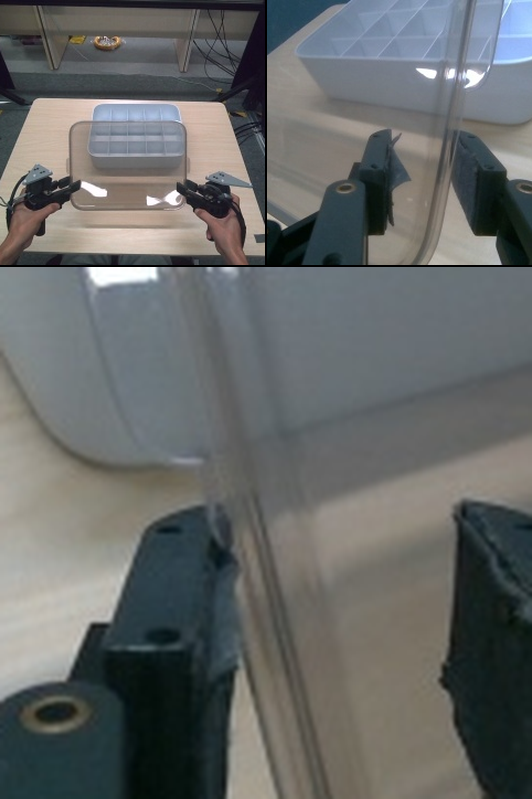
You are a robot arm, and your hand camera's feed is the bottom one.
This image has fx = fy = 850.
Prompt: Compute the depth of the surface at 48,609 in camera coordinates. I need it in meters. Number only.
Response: 0.227

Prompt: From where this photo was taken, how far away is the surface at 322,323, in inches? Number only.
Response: 9.1

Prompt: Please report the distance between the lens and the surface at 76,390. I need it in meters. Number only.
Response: 0.236

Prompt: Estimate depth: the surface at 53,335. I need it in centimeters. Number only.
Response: 22.6

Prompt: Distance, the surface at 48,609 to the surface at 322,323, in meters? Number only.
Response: 0.106

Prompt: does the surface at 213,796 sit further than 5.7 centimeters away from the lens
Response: yes

